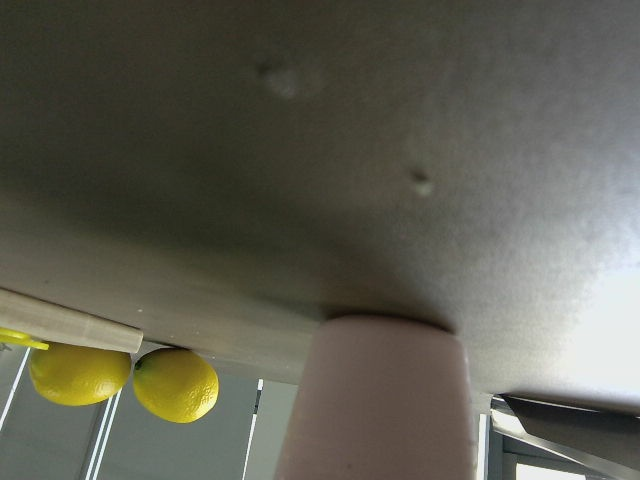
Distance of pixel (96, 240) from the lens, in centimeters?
Depth: 12.5 centimeters.

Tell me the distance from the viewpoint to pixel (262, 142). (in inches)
2.5 inches or so.

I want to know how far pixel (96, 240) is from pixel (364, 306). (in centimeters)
Close to 8.1 centimeters.

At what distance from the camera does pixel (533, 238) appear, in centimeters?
Somewhere near 7.9 centimeters.

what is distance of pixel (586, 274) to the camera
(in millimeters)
It's 91 millimeters away.

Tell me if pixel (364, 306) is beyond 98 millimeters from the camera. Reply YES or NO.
YES

